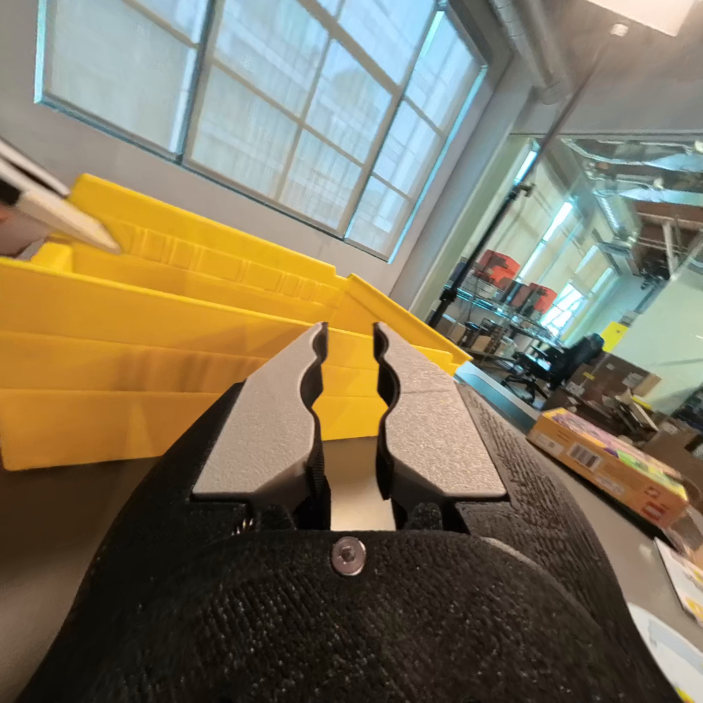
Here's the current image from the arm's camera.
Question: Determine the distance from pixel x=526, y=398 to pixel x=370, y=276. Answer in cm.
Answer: Roughly 255.2 cm

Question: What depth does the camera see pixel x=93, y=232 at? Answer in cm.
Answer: Roughly 23.3 cm

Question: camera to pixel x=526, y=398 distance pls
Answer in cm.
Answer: Roughly 382.7 cm

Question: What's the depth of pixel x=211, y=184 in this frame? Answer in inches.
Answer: Roughly 89.3 in

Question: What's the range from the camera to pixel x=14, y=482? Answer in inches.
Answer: Roughly 5.1 in

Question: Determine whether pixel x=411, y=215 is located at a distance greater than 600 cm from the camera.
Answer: No

